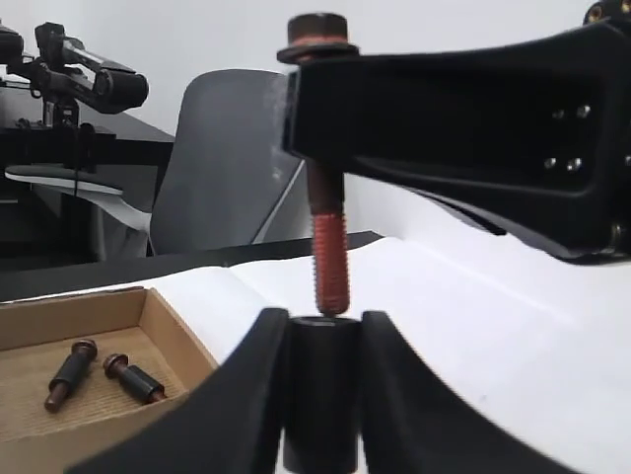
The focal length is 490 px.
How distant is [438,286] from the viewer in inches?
28.86

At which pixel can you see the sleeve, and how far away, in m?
(319, 400), 0.104 m

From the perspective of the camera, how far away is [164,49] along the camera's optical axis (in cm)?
151.6

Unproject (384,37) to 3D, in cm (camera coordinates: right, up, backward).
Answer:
(13.1, 34.5, -94.4)

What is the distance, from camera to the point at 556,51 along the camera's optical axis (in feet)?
0.344

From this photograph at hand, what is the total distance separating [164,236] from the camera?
1.224 meters

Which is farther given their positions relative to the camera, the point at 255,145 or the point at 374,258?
the point at 255,145

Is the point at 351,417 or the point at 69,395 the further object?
the point at 69,395

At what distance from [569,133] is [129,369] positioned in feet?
1.222

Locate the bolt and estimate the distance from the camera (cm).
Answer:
(327,260), 12.2 cm

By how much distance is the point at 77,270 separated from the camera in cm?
57.0

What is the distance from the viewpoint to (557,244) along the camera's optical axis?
11.3 centimetres

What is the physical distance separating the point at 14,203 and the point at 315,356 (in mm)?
2739

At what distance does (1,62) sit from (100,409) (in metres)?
1.746

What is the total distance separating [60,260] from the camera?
6.716ft

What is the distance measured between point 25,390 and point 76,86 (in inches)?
37.77

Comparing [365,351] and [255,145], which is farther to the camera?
[255,145]

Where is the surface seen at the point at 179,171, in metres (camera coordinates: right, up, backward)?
(-0.339, 0.110, -1.210)

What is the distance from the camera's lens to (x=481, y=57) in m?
0.109
